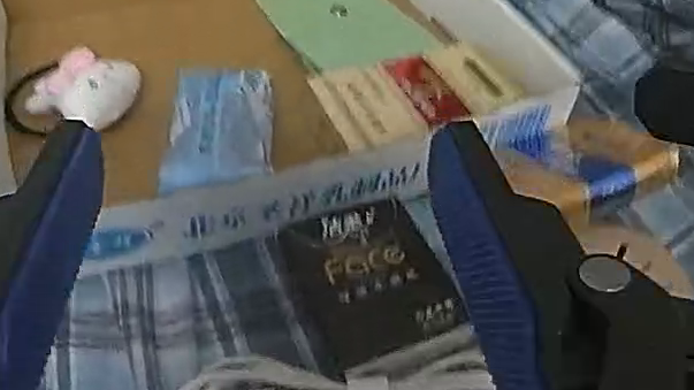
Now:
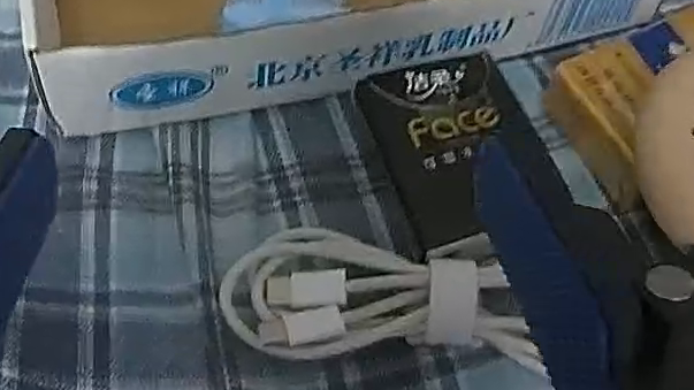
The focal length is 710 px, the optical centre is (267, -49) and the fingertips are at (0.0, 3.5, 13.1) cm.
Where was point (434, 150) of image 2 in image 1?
[348, 286]
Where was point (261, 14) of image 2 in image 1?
[192, 174]
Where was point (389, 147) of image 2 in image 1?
[308, 285]
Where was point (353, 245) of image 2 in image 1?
[282, 369]
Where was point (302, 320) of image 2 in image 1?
out of view
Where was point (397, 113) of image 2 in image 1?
[314, 255]
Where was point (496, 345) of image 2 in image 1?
out of view
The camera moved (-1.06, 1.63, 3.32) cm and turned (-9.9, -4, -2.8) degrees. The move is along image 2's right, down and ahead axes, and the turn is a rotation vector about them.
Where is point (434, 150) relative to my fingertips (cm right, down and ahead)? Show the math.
Match in image 1: (348, 286)
Lens distortion: large, but it has little effect on this depth
Corrected for the turn = (348, 286) rotated by (9.9, 4, 2.8) degrees = (379, 153)
Shift in x = 379 - 434 = -55 px
Pixels from centre = 379 - 267 = 112 px
Depth = (focal length * move right - pixels from centre * move ahead) / shift = (710 * (-1.06) - 112 * 3.32) / (-55) = (-752.6 - 371.84) / (-55) = -1124.44 / (-55) = 20.4 cm
Right of the camera: about 5.1 cm
Down from the camera: about 6.0 cm
Offset = (right, down, depth) - fingertips = (5.1, 6.0, 20.4) - (0.0, 3.5, 13.1) = (5.1, 2.5, 7.3) cm
Between the fingers? no
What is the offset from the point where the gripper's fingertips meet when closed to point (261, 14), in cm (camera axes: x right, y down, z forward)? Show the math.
Match in image 1: (192, 174)
Lens distortion: too large to triangulate
Depth: about 22.8 cm
Right of the camera = (x - centre x) * depth / focal length = (261 - 267) * 22.8 / 710 = -0.2 cm
Down from the camera = (y - centre y) * depth / focal length = (14 - (-49)) * 22.8 / 710 = 2.0 cm
Offset = (right, down, depth) - fingertips = (-0.2, 2.0, 22.8) - (0.0, 3.5, 13.1) = (-0.2, -1.5, 9.7) cm
Between the fingers? no
